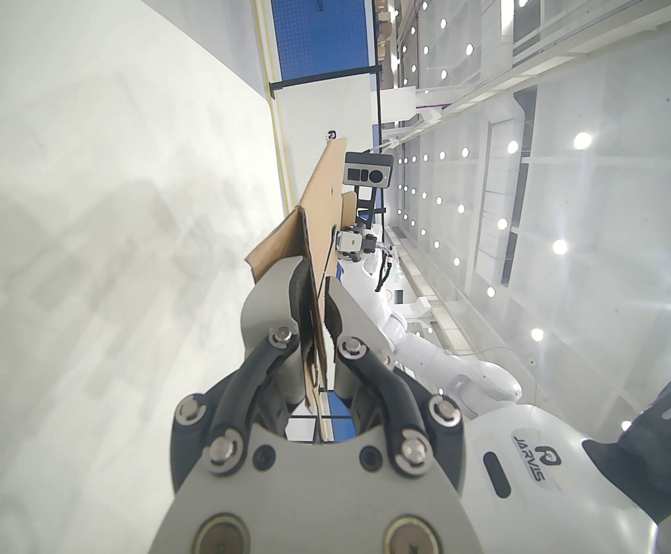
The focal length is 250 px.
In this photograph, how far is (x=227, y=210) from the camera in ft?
1.272

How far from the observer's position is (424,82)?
592.2 cm

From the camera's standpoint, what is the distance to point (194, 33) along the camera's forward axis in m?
1.281

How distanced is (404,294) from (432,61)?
5.750 m

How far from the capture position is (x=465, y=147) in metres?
5.570

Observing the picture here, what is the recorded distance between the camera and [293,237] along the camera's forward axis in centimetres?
12.4

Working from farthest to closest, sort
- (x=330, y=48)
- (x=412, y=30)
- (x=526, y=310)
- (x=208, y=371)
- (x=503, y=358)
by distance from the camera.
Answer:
(x=412, y=30)
(x=503, y=358)
(x=526, y=310)
(x=330, y=48)
(x=208, y=371)

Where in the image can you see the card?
[318,209]

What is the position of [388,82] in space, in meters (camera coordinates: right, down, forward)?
(1.626, -4.784, 5.826)

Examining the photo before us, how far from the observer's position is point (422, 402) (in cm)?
7.3

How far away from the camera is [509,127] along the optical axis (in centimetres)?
436.1

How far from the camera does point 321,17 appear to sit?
231.1 cm

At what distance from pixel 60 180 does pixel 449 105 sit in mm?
7213

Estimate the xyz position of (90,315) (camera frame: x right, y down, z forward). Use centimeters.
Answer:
(-16.4, 2.4, 17.0)

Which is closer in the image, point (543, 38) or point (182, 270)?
point (182, 270)

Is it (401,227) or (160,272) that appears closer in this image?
(160,272)

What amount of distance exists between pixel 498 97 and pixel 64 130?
6503 mm

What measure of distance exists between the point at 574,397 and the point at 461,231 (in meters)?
3.921
